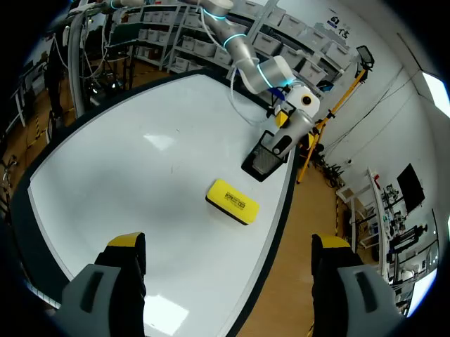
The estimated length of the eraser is 114 mm.
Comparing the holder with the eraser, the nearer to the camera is the eraser.
